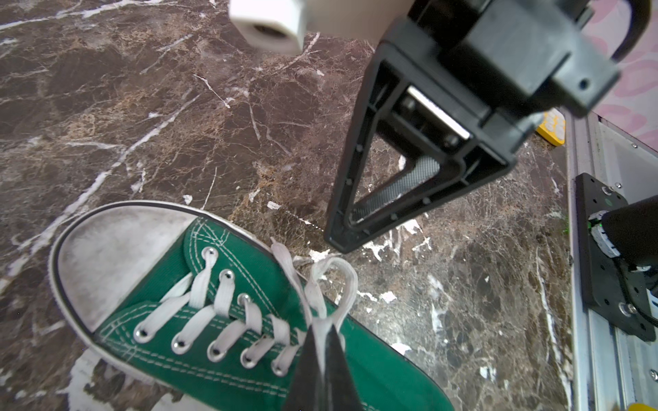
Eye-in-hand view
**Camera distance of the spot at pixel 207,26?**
Around 28.3 cm.

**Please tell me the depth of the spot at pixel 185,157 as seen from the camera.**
Depth: 20.2 cm.

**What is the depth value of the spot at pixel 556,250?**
Around 26.4 cm.

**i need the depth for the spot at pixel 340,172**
10.4 cm, roughly.

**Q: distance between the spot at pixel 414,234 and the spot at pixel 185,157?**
Estimated: 22.2 cm.

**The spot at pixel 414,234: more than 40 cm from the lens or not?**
no

